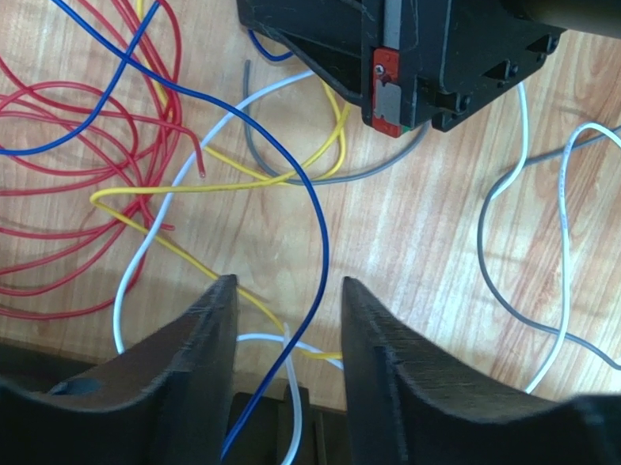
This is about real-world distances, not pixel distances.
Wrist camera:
Prompt: Give an estimate of the distance between pixel 206,42 and pixel 82,269. Use a full sentence.
Response: A string stretched from pixel 206,42 to pixel 82,269 would measure 10.4 cm.

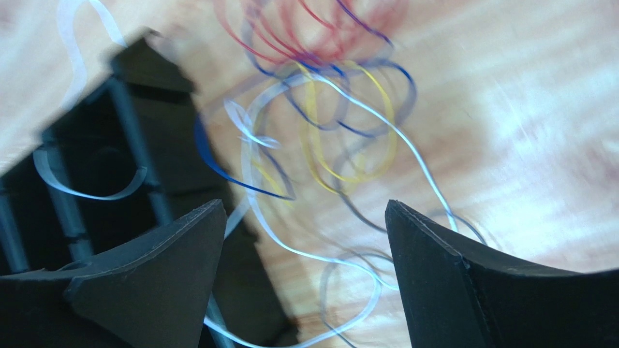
Prompt: Give an estimate of the distance between pixel 125,149 and pixel 512,137. Use a full sentence.
Response: A string stretched from pixel 125,149 to pixel 512,137 would measure 35.3 cm.

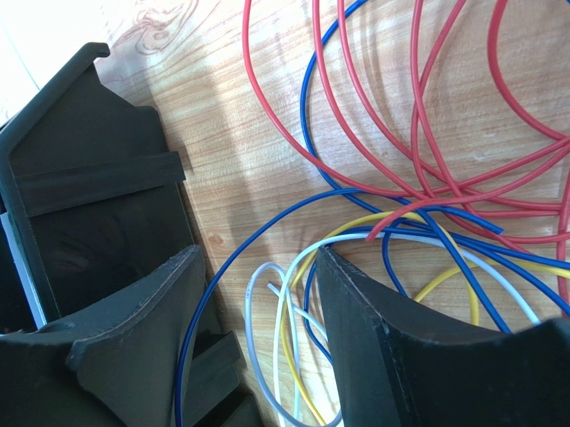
Prompt: Give an estimate of the distance between pixel 198,45 and pixel 221,271. Use a full sentence.
Response: A string stretched from pixel 198,45 to pixel 221,271 would measure 9.8 cm.

